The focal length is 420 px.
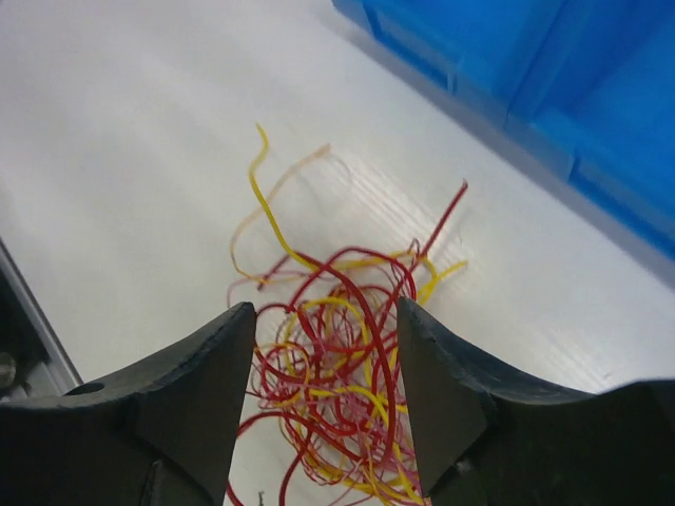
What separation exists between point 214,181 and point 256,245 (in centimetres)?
6.9

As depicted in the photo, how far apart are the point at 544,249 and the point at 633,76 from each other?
0.118 m

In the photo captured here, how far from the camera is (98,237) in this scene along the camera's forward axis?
0.369m

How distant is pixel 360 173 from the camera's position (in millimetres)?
302

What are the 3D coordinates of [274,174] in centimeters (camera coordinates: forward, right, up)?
(32.3, -5.0, 6.3)

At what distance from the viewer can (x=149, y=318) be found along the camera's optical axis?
337 millimetres

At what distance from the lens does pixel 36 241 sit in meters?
0.393

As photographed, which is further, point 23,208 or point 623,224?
point 23,208

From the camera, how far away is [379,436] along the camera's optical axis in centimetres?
24.9

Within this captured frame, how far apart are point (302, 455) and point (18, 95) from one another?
47.0 cm

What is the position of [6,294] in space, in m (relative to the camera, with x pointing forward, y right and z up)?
(0.377, -0.305, -0.035)

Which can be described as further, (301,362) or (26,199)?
(26,199)

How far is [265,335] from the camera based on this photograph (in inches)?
11.89

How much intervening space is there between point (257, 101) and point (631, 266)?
0.949 feet

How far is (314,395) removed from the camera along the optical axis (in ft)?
0.876

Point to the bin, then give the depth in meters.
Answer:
[548, 74], 0.198 meters

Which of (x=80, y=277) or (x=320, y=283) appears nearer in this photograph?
(x=320, y=283)

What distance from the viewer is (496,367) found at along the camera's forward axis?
0.085 m

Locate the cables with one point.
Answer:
(338, 369)
